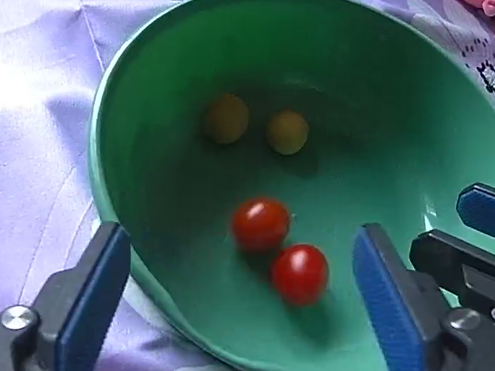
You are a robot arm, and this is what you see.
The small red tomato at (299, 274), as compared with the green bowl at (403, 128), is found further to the left in the image.
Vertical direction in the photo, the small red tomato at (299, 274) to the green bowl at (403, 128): up.
